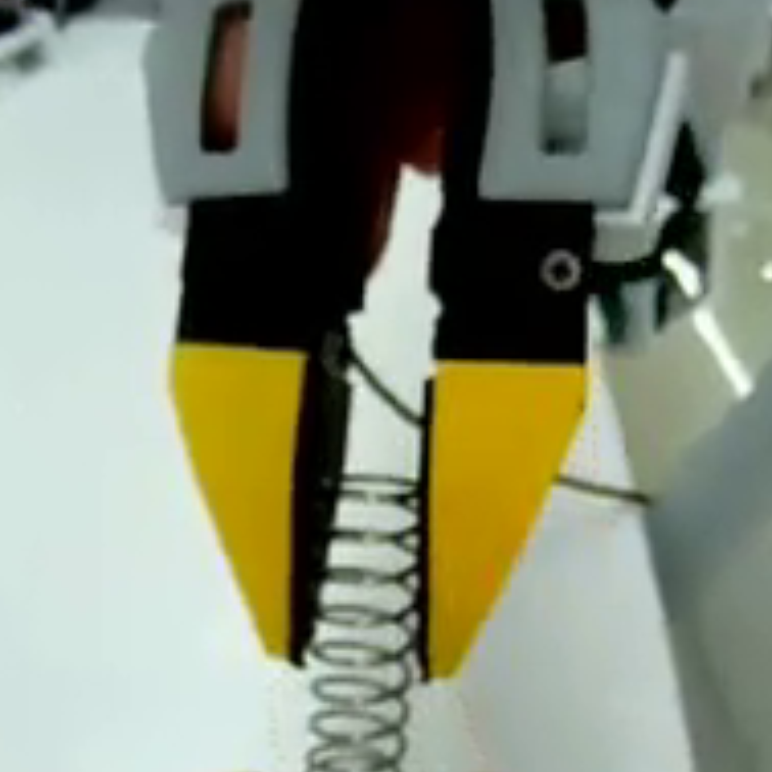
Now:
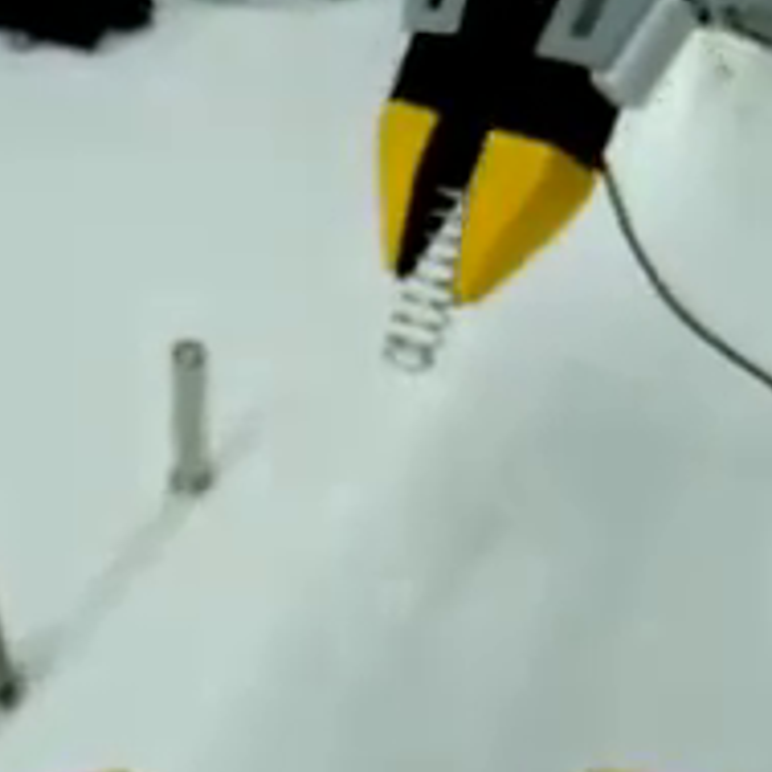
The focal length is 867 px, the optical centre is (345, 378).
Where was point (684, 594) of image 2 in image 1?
[454, 713]
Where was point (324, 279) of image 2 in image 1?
[25, 423]
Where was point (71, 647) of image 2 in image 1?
out of view
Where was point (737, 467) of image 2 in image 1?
hidden
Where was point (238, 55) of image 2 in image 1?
out of view
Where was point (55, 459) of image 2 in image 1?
out of view
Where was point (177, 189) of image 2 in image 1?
out of view
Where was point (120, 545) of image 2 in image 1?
out of view
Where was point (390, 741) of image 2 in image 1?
out of view
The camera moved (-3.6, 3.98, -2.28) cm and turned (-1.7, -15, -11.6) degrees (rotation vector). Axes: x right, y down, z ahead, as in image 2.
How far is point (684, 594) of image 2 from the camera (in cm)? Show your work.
In image 1: (454, 713)
Lens distortion: too large to triangulate
Depth ~ 28.3 cm
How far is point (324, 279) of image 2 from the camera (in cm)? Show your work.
In image 1: (25, 423)
Lens distortion: too large to triangulate
Depth ~ 44.7 cm
